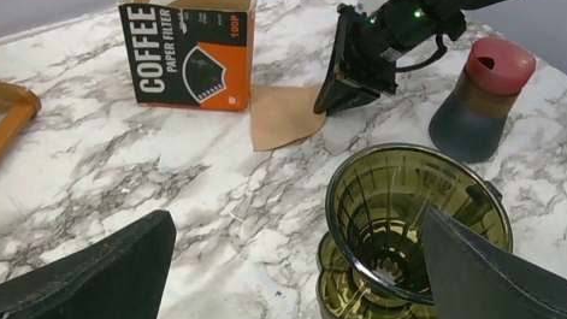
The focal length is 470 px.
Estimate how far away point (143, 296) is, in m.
0.124
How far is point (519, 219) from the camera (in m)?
0.541
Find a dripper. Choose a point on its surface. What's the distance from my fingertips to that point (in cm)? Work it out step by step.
Where the fingertips would meet: at (297, 222), depth ≈ 14.9 cm
Dripper: at (412, 223), depth ≈ 31.6 cm
Forward = object depth − fingertip depth = 31.6 − 14.9 = 16.7 cm
Right of the fingertips ≈ 6.9 cm
Down from the fingertips ≈ 2.2 cm
Distance = √(forward² + right² + down²) = √(16.7² + 6.9² + 2.2²) = 18.2 cm
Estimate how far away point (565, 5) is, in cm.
73.6
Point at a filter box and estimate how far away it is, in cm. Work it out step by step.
Location: (189, 42)
Edges: (127, 51), (252, 51)
Size in the image = 252 − 127 = 125 px
Physical size ≈ 13.7 cm
Distance = focal length × physical size ÷ size in the image = 470 × 13.7 ÷ 125 = 51.5 cm
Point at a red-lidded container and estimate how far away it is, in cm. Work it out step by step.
Location: (478, 102)
Edges: (455, 86), (508, 113)
Size in the image = √((508 − 455)² + (113 − 86)²) = 59 px
Physical size ≈ 6.6 cm
Distance = focal length × physical size ÷ size in the image = 470 × 6.6 ÷ 59 = 52.6 cm
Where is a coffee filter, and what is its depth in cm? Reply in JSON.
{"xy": [283, 116], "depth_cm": 59.3}
